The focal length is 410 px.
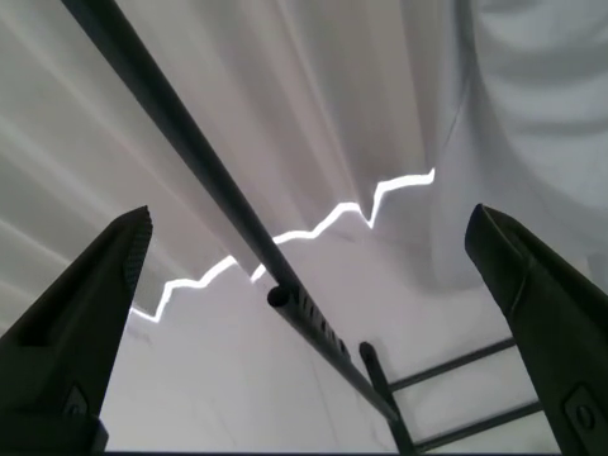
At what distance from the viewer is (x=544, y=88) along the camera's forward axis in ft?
1.31

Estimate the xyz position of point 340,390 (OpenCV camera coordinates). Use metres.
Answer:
(0.093, 0.427, 1.077)

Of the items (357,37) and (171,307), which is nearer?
(357,37)

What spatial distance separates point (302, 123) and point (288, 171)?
0.16 metres

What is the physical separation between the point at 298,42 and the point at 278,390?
34.75 inches

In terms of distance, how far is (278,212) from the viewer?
1278 millimetres

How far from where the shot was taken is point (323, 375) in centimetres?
111.0

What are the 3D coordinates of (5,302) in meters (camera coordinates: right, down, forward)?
(-0.888, 0.221, 1.147)

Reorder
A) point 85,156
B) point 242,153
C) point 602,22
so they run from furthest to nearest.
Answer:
point 242,153, point 85,156, point 602,22

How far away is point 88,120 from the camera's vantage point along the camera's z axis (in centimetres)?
83.7

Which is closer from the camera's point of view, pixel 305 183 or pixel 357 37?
pixel 357 37

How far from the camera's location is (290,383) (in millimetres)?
1127

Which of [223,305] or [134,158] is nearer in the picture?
[134,158]

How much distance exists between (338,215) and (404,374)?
54.0 cm

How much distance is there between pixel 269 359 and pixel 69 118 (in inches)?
31.97

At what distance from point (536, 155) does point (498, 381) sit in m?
0.71

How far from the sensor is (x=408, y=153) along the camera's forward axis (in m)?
1.25

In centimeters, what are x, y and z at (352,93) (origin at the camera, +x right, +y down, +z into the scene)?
(11.7, -32.9, 101.0)

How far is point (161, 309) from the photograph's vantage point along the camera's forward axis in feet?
4.63

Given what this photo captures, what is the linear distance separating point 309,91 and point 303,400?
0.79m

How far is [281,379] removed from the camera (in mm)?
1139

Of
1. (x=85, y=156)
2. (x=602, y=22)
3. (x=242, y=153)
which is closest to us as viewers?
(x=602, y=22)

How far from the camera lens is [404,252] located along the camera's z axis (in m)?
1.25
